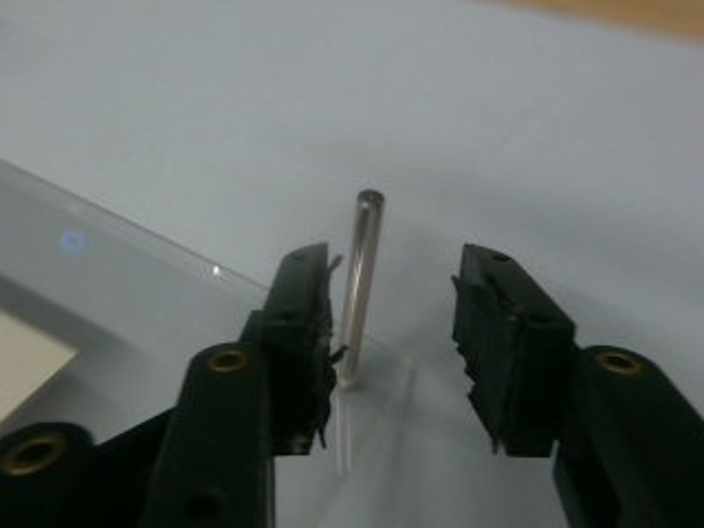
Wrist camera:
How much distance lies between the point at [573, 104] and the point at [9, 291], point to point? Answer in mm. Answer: Roughly 230mm in a straight line.
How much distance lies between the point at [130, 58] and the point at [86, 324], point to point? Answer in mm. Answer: Roughly 139mm in a straight line.
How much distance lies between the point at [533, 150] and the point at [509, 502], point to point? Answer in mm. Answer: Roughly 117mm in a straight line.
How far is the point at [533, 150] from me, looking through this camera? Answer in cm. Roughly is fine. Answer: 17cm from the camera.
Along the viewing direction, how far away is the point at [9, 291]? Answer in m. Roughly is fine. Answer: 0.19m from the camera.
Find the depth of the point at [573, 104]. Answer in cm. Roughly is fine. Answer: Roughly 18cm.
